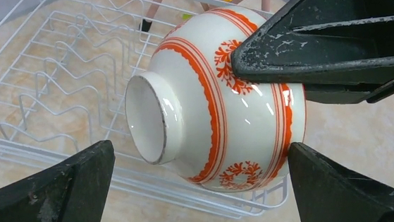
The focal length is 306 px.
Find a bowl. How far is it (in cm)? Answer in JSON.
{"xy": [212, 110], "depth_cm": 13.7}
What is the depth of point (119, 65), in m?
0.509
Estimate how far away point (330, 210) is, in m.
0.101
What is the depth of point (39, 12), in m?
0.545
